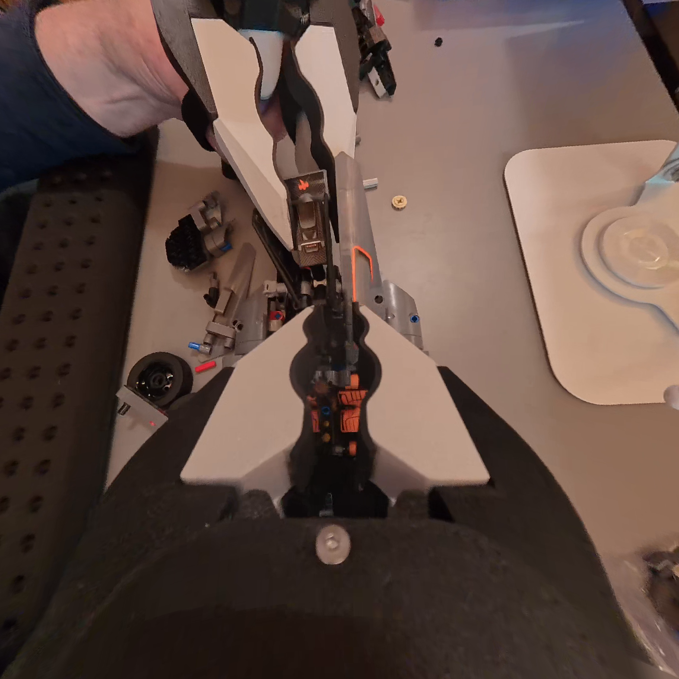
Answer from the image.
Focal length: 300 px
Query: Estimate depth: the spot at (249, 348).
Result: Roughly 18.2 centimetres.
Query: I want to know how far the grey strut seen at (230, 292) is from the camera.
Result: Roughly 24.3 centimetres.
Query: What is the depth value of the black wheel seen at (159, 377)?
Result: Roughly 22.4 centimetres.
Query: Which is nearer to the camera, would you say: the spot at (514, 397) or the small tan gear seen at (399, 201)?
Result: The spot at (514, 397).
Query: Check if the spot at (605, 92) is closer to camera than the spot at (308, 176). Yes or no?
Result: No.
Query: What's the camera depth reading for the spot at (225, 219)?
Result: Roughly 27.1 centimetres.
Query: Depth of the spot at (320, 95) from the viewer?
Result: Roughly 15.0 centimetres.
Query: What's the depth of the spot at (340, 214) in this frame?
Result: Roughly 15.3 centimetres.
